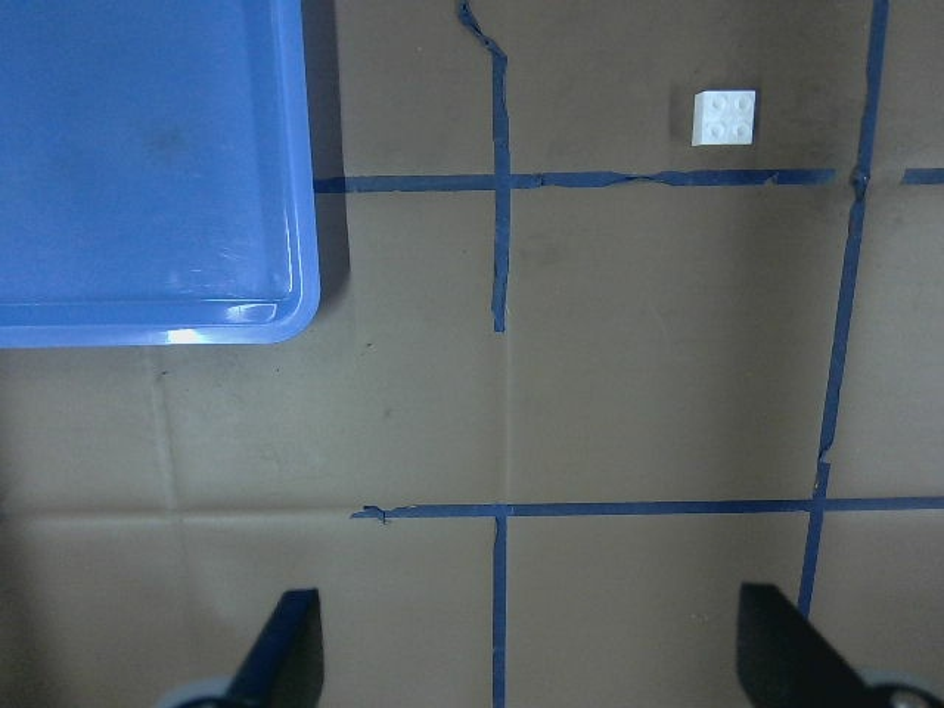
To tow the blue tray near <158, 199> closer to the centre of the photo, which side of it should the rope be tied to, left or right?
[A] left
[B] right
[B] right
Seen from the wrist camera, if a straight sideways move brings the gripper against the block near <723, 121>, which side of the block near <723, 121>, right or left, gets touched?
[A] left
[B] right
[A] left
